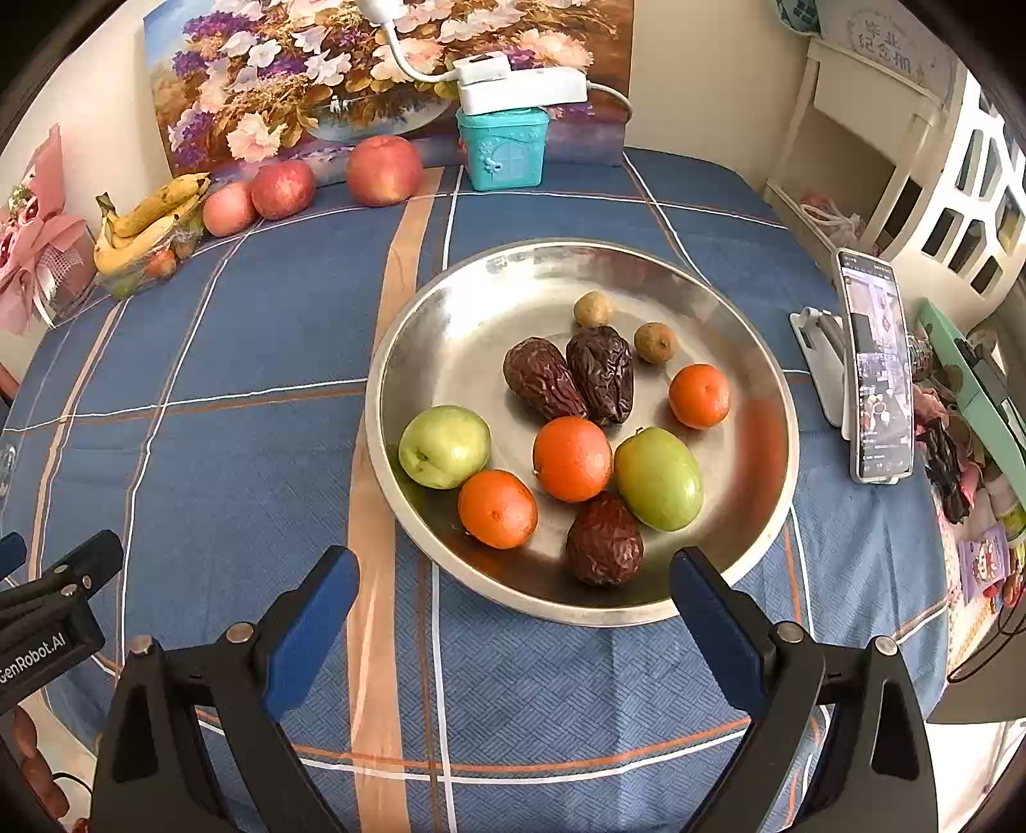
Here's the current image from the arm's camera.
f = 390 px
Query: Tell me the distance between the camera and the metal plate.
(A) 346 mm
(B) 224 mm
Result: (B) 224 mm
Query: How wide is the tangerine at pixel 571,446 from the gripper's point of view?
(A) 62 mm
(B) 35 mm
(C) 110 mm
Result: (B) 35 mm
Query: What is the direct line distance between the teal box at pixel 504,143 and the tangerine at pixel 571,446?
(A) 296 mm
(B) 447 mm
(C) 674 mm
(D) 197 mm
Result: (A) 296 mm
